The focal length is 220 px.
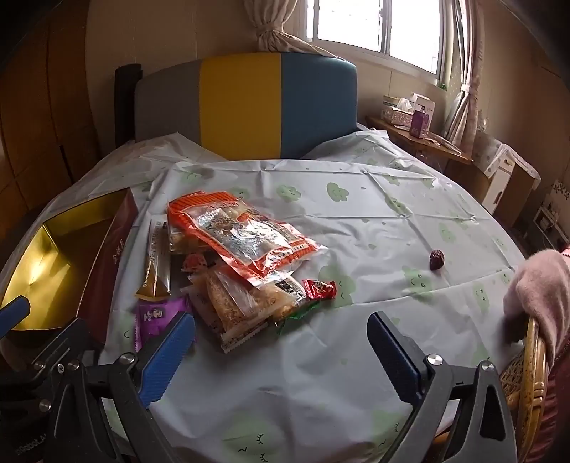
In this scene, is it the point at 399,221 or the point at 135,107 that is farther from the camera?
the point at 135,107

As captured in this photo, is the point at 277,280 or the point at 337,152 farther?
the point at 337,152

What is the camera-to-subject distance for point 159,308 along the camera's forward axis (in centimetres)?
17.8

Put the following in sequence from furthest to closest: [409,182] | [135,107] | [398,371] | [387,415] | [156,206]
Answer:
[135,107]
[409,182]
[156,206]
[387,415]
[398,371]

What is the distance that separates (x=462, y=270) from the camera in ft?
0.855

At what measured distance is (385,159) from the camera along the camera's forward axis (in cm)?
65.5

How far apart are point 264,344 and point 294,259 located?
0.326 feet

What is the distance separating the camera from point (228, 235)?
24.1cm

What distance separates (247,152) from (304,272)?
0.835m

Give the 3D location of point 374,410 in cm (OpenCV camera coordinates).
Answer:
(8.3, 14.2, 13.9)

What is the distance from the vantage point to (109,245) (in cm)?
21.7

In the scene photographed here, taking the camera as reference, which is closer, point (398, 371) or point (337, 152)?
point (398, 371)

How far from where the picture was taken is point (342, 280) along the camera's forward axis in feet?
0.816

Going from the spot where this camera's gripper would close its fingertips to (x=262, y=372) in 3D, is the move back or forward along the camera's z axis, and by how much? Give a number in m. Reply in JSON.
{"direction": "forward", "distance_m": 0.039}

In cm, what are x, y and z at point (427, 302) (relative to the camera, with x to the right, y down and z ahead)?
(18.3, 6.7, 22.1)

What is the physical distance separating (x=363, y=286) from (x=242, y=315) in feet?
0.478

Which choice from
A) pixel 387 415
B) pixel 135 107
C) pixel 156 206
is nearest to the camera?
pixel 387 415

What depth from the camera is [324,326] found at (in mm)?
205

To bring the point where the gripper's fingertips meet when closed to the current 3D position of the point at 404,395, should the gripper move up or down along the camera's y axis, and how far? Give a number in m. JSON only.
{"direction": "down", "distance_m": 0.019}

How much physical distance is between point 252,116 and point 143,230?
78.7 cm

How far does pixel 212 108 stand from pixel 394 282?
3.192ft

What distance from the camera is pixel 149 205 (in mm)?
322

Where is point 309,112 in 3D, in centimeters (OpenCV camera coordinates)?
(13.4, -61.2, 84.0)

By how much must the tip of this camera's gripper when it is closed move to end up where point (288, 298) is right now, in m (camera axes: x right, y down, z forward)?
(0.007, 0.009, 0.064)

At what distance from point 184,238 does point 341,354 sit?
0.208 meters

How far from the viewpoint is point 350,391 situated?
15.4 centimetres

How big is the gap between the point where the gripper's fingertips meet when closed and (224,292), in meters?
0.081
